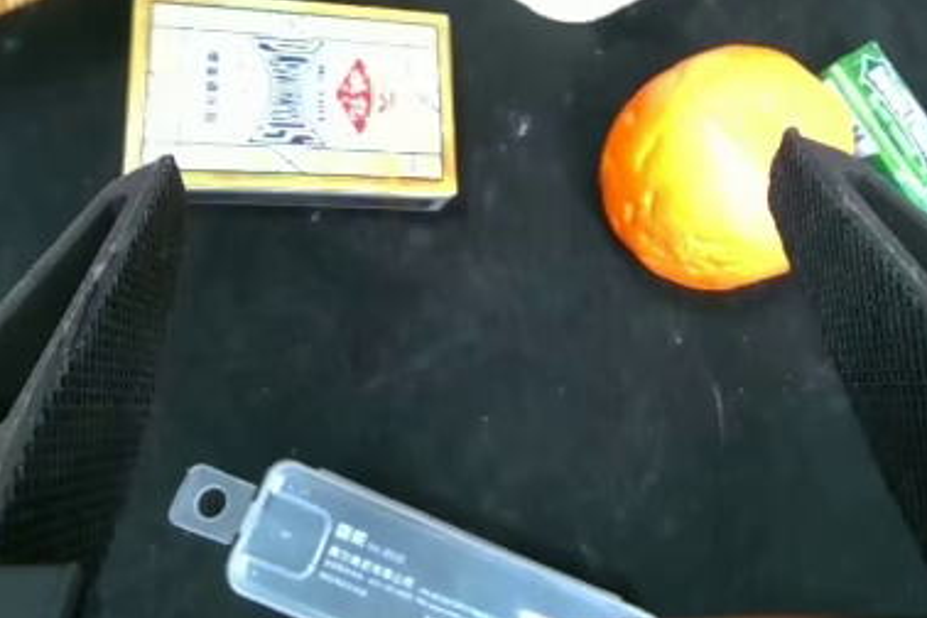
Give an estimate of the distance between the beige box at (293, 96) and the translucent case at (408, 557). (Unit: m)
I get 0.134 meters.
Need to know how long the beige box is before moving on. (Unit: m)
Best guess, 0.095 meters.
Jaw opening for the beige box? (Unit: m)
0.063 meters or so.
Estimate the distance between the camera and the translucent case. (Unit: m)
Its depth is about 0.213 meters.
